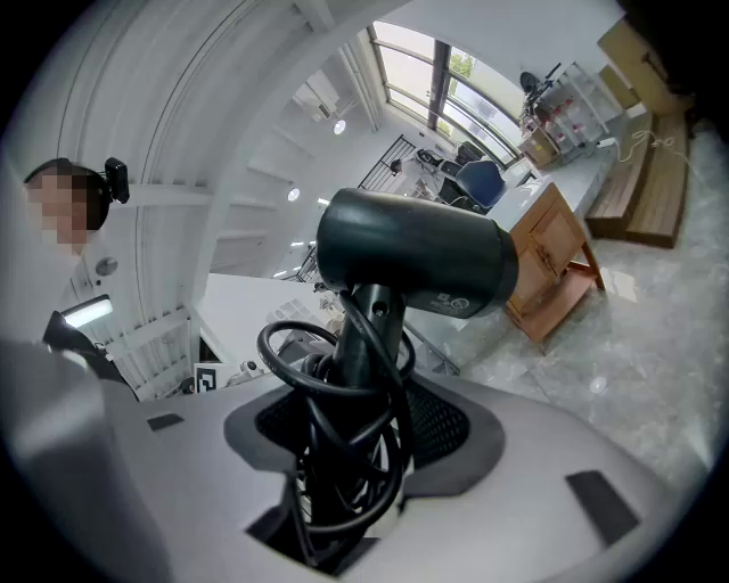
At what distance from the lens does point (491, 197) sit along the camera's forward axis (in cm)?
123.3

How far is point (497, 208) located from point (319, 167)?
712.5 centimetres

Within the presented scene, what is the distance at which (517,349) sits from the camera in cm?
87.8

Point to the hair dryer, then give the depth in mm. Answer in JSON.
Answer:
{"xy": [409, 256], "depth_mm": 111}

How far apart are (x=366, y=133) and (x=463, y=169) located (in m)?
6.741

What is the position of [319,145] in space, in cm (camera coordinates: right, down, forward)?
(-171.2, -518.7, 517.2)

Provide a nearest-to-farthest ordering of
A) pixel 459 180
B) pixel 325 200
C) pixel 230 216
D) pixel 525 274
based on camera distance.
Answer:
pixel 525 274, pixel 459 180, pixel 230 216, pixel 325 200

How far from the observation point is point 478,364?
42.63 inches

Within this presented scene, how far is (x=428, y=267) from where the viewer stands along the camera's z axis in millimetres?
112

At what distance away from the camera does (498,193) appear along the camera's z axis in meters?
1.206

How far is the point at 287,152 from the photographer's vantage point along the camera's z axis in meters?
4.692

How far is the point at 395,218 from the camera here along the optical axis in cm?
11.2

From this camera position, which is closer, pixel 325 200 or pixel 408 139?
pixel 408 139

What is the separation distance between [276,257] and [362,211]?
869.0cm

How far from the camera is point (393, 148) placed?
5.476m

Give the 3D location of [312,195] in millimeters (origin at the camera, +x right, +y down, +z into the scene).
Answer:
(-2291, -3904, 6716)

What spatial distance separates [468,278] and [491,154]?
5.553 m

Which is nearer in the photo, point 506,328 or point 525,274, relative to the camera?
point 525,274

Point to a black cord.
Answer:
[300,387]
